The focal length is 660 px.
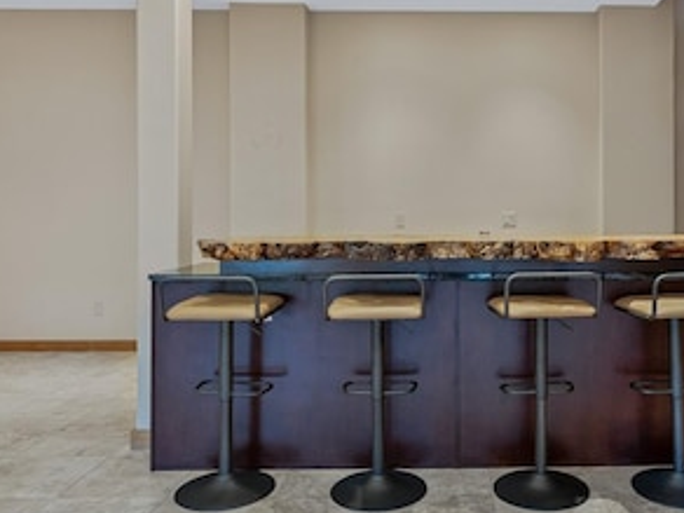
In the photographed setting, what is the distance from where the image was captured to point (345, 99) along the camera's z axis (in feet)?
19.3

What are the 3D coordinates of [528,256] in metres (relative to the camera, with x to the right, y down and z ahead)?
(0.85, 0.00, 2.90)

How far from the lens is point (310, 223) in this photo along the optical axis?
597cm

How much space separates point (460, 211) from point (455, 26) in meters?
1.65

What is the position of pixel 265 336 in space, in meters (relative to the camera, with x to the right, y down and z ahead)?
(-0.33, 0.37, 3.46)

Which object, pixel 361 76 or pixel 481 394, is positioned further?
pixel 361 76

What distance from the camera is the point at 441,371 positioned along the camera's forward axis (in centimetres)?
328

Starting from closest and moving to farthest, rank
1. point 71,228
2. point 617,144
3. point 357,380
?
point 357,380 → point 617,144 → point 71,228

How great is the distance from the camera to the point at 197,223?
6.17 metres

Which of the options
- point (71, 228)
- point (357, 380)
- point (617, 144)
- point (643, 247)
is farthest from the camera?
point (71, 228)

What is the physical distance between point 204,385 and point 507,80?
3.76m

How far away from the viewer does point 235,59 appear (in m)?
5.71

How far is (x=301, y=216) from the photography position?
5626mm

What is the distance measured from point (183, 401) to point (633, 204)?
378 centimetres

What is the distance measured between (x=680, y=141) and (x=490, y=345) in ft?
11.0

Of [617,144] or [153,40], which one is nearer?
[153,40]

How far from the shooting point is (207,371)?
3.53 metres

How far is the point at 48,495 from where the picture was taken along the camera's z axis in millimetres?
3423

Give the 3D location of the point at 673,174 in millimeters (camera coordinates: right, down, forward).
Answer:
(2850, -695, 5202)

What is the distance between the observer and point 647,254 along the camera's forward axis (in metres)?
2.81

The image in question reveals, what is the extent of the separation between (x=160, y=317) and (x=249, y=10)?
319 cm

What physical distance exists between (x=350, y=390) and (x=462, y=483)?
68 cm

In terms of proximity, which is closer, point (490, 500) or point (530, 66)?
point (490, 500)
